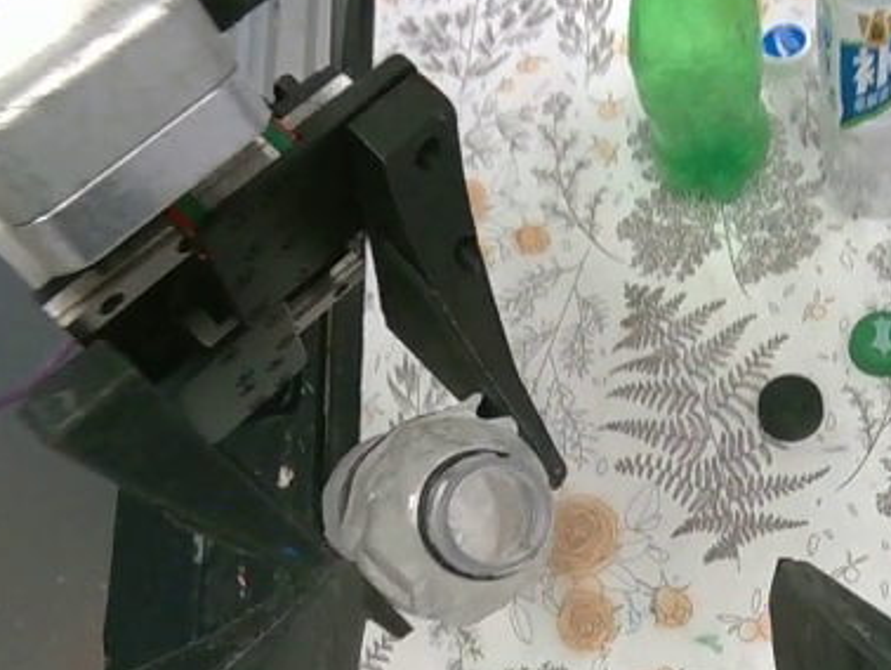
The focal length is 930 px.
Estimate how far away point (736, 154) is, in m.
0.460
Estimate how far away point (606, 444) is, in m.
0.451
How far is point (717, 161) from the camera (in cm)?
46.2
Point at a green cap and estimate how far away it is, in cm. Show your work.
Position in the image: (882, 345)
Edge pixels: (883, 312), (883, 376)
Span in the image = 376 - 312 = 64 px
Physical span ≈ 3.0 cm
Distance from the camera = focal length * physical span / span in the image = 930 * 3.0 / 64 = 43.6 cm
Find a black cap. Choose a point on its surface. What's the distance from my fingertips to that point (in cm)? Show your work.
Where the fingertips would meet: pixel (567, 582), depth ≈ 14.9 cm
Black cap: pixel (793, 406), depth ≈ 42.5 cm
Forward = object depth - fingertip depth = 42.5 - 14.9 = 27.6 cm
Right of the fingertips ≈ 10.1 cm
Down from the fingertips ≈ -4.5 cm
Straight-line distance = sqrt(forward^2 + right^2 + down^2) = sqrt(27.6^2 + 10.1^2 + (-4.5)^2) = 29.7 cm
